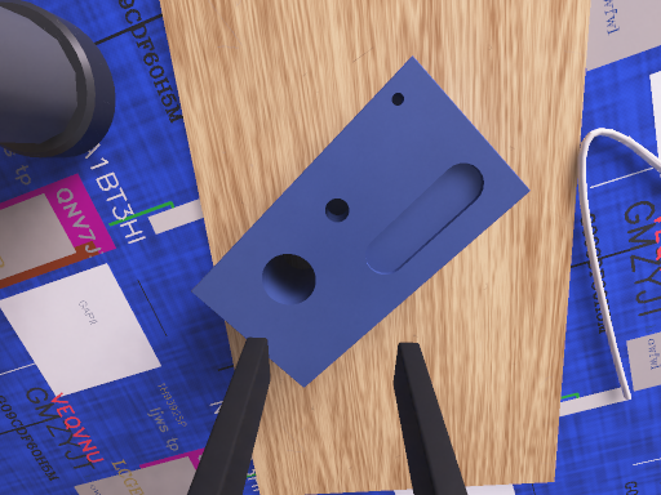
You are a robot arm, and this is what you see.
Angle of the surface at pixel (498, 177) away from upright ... 90 deg
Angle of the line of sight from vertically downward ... 15 deg
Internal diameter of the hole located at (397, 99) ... 0.6 centimeters
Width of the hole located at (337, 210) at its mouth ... 1.3 centimeters
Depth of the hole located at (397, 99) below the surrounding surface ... 0.7 centimeters
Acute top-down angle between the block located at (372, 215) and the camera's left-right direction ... 45 deg
